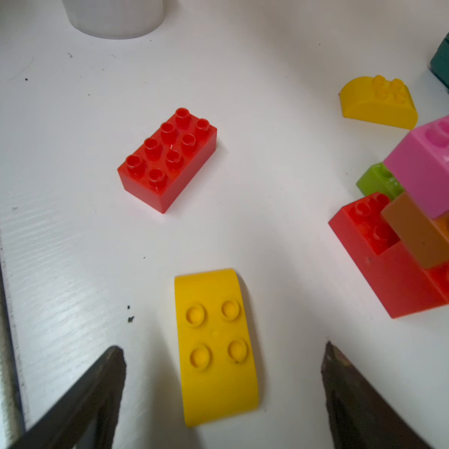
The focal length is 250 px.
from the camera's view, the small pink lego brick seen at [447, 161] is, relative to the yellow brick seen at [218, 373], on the right.
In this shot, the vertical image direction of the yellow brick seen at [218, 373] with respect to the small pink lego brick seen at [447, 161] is down.
